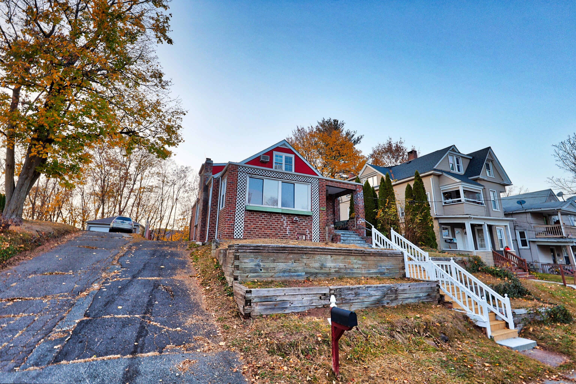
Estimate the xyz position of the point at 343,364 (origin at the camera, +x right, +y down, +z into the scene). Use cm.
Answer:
(83, 259, 381)

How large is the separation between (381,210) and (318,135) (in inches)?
482

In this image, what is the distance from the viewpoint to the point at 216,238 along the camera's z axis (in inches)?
496

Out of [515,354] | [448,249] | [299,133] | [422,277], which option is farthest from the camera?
[299,133]

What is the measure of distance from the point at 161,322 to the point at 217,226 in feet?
27.9

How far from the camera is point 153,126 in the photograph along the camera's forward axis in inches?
552

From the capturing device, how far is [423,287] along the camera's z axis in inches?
268

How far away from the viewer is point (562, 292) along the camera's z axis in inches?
456

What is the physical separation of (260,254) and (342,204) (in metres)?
21.8

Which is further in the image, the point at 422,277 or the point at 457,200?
the point at 457,200

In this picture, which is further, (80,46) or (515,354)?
(80,46)

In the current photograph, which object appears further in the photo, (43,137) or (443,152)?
(443,152)

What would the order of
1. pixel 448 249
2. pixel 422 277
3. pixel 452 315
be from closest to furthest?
pixel 452 315 < pixel 422 277 < pixel 448 249

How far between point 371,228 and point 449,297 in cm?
861

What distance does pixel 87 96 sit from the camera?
12164mm

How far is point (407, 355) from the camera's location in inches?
172

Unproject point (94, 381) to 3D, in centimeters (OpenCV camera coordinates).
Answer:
(-219, 214, 288)

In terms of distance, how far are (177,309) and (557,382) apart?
700 centimetres

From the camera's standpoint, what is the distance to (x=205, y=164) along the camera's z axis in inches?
646

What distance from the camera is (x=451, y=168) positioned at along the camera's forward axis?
2312 centimetres

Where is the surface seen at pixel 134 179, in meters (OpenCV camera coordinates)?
(-17.55, -1.45, 29.11)

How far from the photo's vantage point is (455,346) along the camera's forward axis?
16.8ft

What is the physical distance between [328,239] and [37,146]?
527 inches
